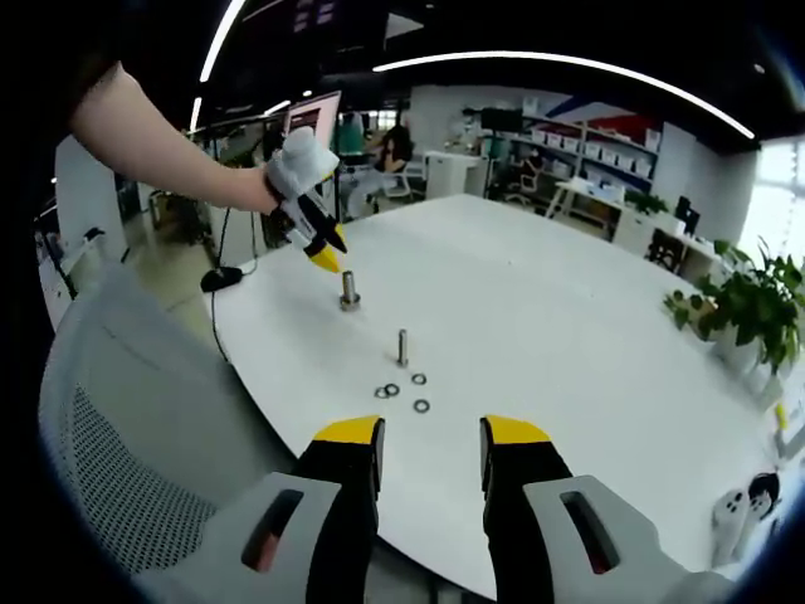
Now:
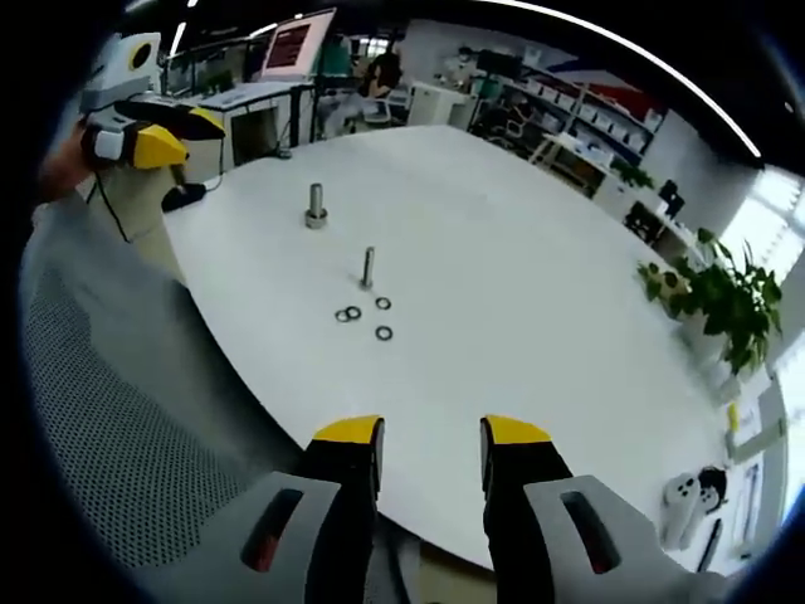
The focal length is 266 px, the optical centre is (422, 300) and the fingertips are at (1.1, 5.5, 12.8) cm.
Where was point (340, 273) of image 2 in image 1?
[376, 354]
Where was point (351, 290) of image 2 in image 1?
[388, 368]
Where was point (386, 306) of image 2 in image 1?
[422, 381]
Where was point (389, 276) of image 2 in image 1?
[424, 353]
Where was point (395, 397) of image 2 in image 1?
[434, 464]
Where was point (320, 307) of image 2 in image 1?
[360, 386]
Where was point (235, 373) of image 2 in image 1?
[278, 437]
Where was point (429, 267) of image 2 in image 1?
[460, 340]
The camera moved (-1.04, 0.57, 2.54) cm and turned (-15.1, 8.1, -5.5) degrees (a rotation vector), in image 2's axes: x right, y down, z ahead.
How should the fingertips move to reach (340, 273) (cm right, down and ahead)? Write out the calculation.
In image 1: (376, 354)
Lens distortion: small
Without the rotation = (376, 354) rotated by (15.1, -8.1, 5.5) degrees = (335, 277)
Shift in x = 335 - 340 = -5 px, too small to triangulate
Depth by eye: about 33.0 cm
Right of the camera: about -10.5 cm
Down from the camera: about -3.5 cm
From the fingertips = (right, down, depth) - fingertips = (-10.5, -3.5, 33.0) - (1.1, 5.5, 12.8) = (-11.6, -9.0, 20.2) cm
Between the fingers? no
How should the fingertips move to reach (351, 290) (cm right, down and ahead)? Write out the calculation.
In image 1: (388, 368)
Lens distortion: small
Without the rotation = (388, 368) rotated by (15.1, -8.1, 5.5) degrees = (347, 292)
Shift in x = 347 - 351 = -4 px, too small to triangulate
Depth by eye: about 31.8 cm
Right of the camera: about -8.7 cm
Down from the camera: about -1.3 cm
From the fingertips = (right, down, depth) - fingertips = (-8.7, -1.3, 31.8) - (1.1, 5.5, 12.8) = (-9.8, -6.8, 19.0) cm
Between the fingers? no
